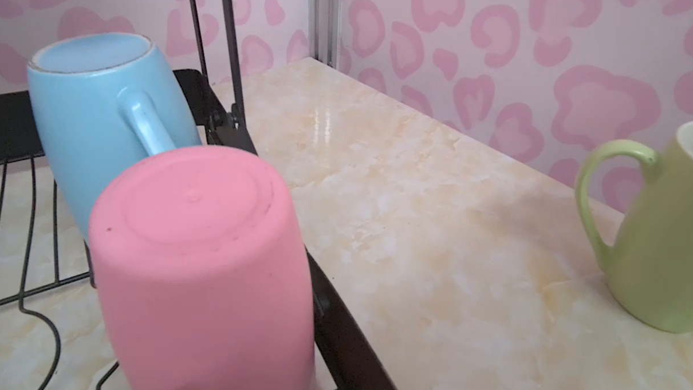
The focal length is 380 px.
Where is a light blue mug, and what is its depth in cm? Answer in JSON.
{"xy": [110, 107], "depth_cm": 17.7}
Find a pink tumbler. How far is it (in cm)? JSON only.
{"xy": [198, 253], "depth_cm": 10.2}
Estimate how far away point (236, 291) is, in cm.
10.6
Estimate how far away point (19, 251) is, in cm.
24.7
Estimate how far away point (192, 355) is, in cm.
11.2
